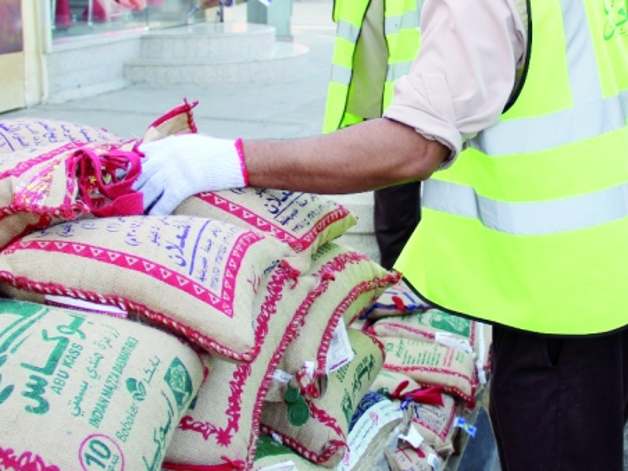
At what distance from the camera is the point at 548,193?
213cm

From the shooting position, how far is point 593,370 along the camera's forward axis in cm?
230

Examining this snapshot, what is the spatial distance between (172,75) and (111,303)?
29.1 feet

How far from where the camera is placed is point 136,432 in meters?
1.88

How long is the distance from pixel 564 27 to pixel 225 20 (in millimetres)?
10581

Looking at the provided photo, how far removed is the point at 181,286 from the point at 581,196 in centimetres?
79

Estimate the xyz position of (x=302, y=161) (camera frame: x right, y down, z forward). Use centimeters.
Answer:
(-2, -14, 211)

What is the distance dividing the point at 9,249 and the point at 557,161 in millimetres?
1056

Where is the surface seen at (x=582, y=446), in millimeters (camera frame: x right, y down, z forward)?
(569, 448, 2328)

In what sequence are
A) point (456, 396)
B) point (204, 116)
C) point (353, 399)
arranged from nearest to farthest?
point (353, 399) → point (456, 396) → point (204, 116)

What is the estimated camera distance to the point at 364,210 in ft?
14.6

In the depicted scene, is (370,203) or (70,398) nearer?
(70,398)

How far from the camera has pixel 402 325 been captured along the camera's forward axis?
3.53 meters

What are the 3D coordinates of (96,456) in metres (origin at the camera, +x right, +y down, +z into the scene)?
(-0.34, 0.34, 1.80)

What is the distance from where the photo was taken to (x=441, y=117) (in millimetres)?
2003

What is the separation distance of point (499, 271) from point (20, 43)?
7.43 meters

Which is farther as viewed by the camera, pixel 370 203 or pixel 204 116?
pixel 204 116

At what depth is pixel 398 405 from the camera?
303 centimetres

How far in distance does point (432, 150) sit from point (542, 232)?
0.29 meters

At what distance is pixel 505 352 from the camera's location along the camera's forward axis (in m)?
2.36

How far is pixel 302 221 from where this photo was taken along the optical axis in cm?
255

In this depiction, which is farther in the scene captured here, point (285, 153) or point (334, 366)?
point (334, 366)

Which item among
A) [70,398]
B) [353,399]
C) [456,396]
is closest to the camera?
[70,398]
